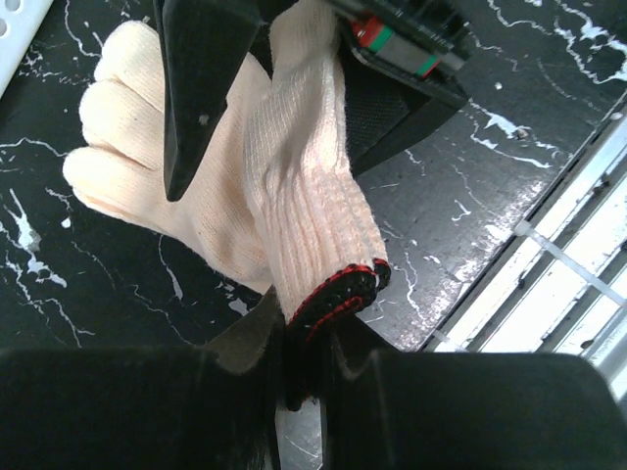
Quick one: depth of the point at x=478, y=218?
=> 202 mm from the camera.
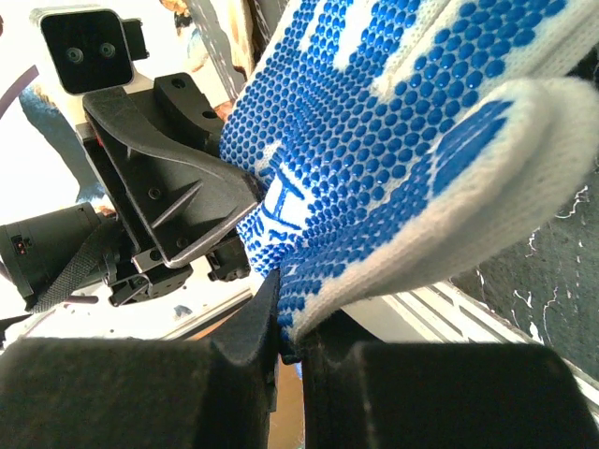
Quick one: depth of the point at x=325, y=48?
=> 129 mm from the camera.
